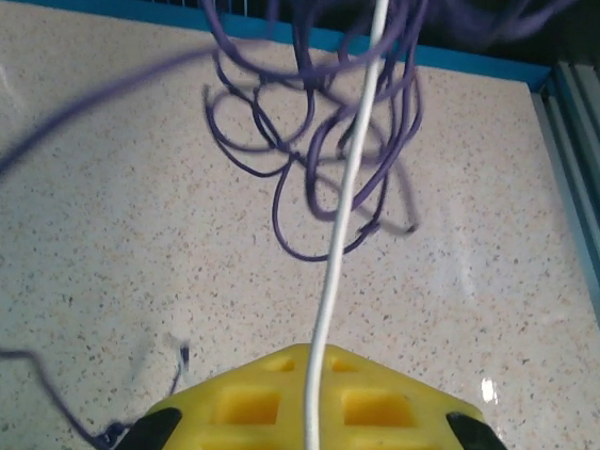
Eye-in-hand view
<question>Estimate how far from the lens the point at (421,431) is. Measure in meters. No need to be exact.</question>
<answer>0.06 m</answer>
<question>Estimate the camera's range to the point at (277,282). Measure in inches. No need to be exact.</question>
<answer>11 in</answer>
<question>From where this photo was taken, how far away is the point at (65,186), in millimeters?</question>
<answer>316 mm</answer>
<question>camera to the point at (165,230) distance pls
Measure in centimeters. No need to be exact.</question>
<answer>30 cm</answer>
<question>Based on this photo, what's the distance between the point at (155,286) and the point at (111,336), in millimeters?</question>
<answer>40 mm</answer>
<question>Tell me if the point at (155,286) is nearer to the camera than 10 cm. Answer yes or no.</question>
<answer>no</answer>
